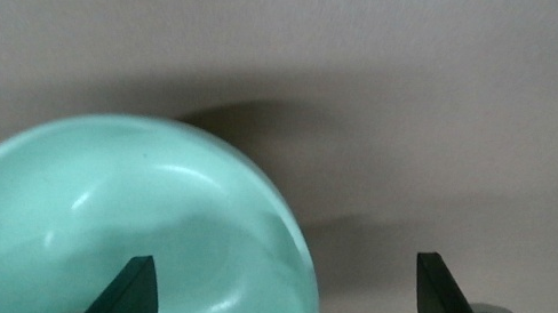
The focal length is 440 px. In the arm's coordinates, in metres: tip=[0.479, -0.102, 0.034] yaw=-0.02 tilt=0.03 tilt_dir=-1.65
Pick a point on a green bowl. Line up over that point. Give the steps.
Green bowl: at (119, 225)
Spot straight below the gripper: (288, 248)
Error right in the picture: about -0.073 m
Error up in the picture: about 0.005 m
Picture right, in the arm's axes = (cos(yaw), sin(yaw)) = (cos(-0.02), sin(-0.02)) = (1.000, -0.020)
Picture up, in the arm's axes = (-sin(yaw), cos(yaw)) = (0.020, 1.000)
Move = error right * picture right + error up * picture up = -0.073 * (1.000, -0.020) + 0.005 * (0.020, 1.000) = (-0.073, 0.006) m
Target = tip + move = (0.479, -0.102) + (-0.073, 0.006) = (0.406, -0.096) m
Length of the move = sqrt((-0.073)^2 + 0.006^2) = 0.073 m
Lined up before the move (within 0.02 m)? 0.073 >= 0.02, so no
